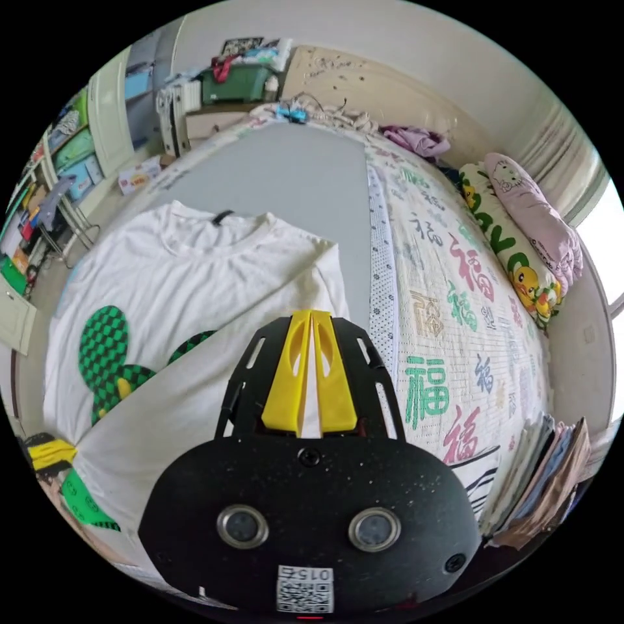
(1) For this image, determine the depth of the spot at pixel [253, 272].
Solution: 21.9cm.
(2) nearer the camera? the spot at pixel [436, 286] or the spot at pixel [456, 238]
Solution: The spot at pixel [436, 286].
(3) Ranking the spot at pixel [225, 195] and the spot at pixel [353, 197] by distance from the camera, which comes out farther?
Solution: The spot at pixel [353, 197].
(4) How far away does the spot at pixel [397, 268] sit from the point where this was shot?
Solution: 29.2cm.
